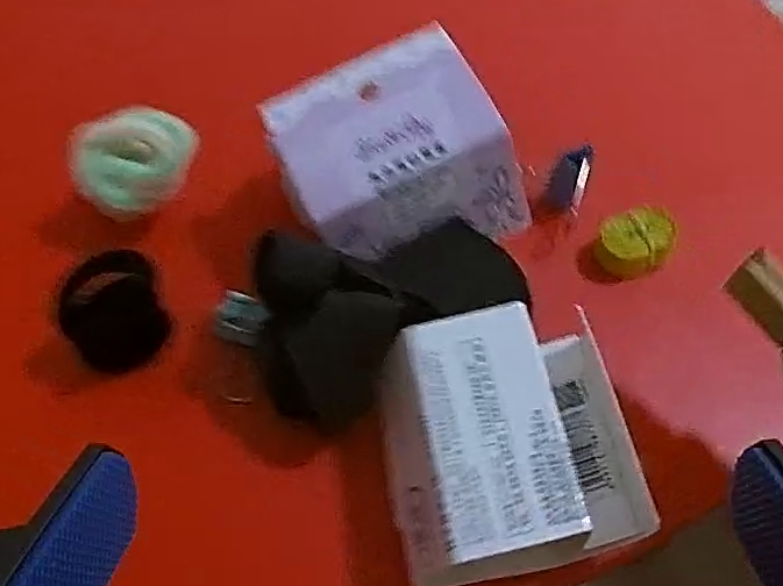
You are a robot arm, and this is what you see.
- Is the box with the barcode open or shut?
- Open
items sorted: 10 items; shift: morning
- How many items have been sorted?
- 10 items
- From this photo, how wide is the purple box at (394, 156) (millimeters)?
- 66 millimetres wide.
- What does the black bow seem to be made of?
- Fabric
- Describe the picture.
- A gripper's blue-padded fingers frame a red surface holding two pale boxes, a black bow, a pale green coil, a black loop-shaped item, a yellow-green round item and a few other small things.
